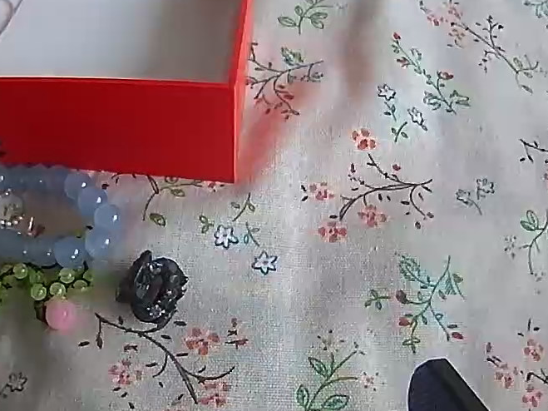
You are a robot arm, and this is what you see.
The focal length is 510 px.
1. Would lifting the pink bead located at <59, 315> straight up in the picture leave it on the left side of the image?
Yes
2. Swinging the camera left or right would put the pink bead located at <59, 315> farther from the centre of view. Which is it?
Right
